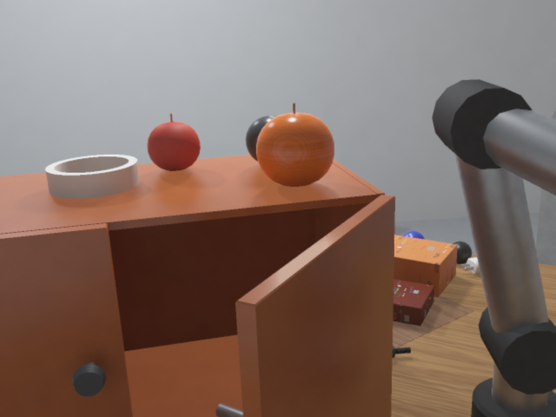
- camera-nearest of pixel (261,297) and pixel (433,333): pixel (261,297)
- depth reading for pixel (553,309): 86.7 cm
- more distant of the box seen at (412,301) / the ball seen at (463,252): the ball
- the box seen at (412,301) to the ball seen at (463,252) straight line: 21.9 cm
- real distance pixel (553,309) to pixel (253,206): 55.4 cm
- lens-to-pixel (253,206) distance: 54.1 cm
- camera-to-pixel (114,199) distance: 58.2 cm
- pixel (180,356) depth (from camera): 77.0 cm
